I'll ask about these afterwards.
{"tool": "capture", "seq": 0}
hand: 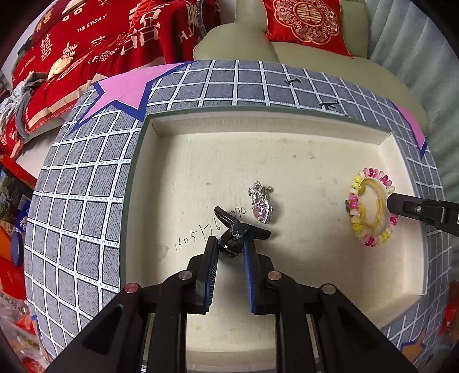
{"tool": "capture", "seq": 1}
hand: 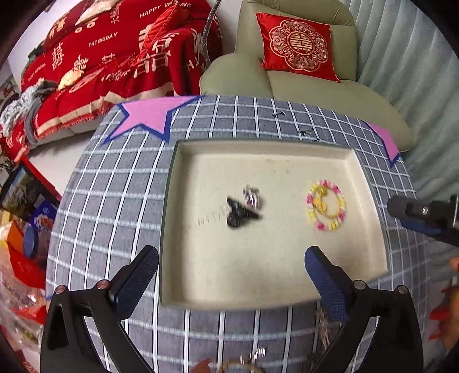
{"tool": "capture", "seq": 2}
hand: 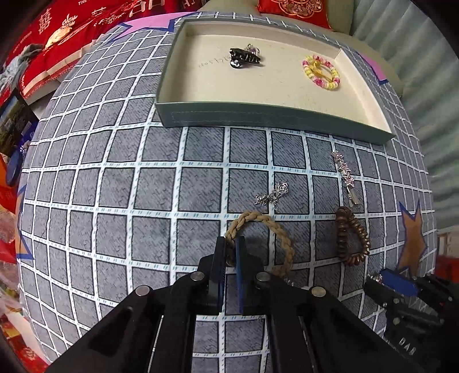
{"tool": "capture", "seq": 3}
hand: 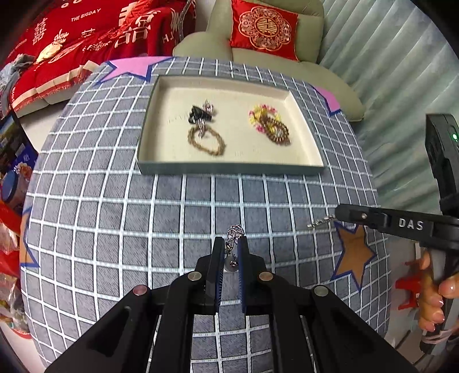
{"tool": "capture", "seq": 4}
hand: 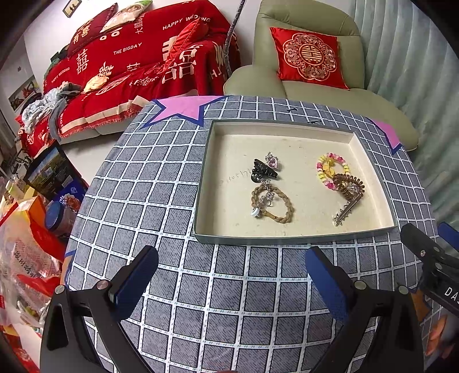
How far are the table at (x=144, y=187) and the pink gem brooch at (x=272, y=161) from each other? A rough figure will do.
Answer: Around 21 cm.
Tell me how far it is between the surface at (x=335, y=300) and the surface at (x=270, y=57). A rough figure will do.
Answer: Around 112 cm.
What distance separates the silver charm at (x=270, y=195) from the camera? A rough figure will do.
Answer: Around 24 cm.
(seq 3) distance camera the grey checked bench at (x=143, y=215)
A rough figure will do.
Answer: Around 20 cm.
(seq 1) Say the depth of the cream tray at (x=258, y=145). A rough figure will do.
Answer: Around 25 cm.
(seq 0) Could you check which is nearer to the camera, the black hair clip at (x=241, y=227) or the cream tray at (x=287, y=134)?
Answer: The black hair clip.
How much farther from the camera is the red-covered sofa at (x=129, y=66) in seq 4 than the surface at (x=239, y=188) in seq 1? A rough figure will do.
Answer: 75 cm.
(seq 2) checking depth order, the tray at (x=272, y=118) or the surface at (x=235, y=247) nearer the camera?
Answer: The surface at (x=235, y=247).
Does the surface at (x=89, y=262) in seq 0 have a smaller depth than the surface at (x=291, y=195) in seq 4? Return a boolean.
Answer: True
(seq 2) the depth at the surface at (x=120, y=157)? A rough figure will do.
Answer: Around 15 cm.
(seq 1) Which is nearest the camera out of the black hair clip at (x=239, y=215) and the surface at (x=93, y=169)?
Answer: The black hair clip at (x=239, y=215).
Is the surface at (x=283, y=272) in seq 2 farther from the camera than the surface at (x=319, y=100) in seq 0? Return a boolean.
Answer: False
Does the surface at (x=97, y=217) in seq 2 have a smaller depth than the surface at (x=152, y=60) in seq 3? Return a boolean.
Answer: True
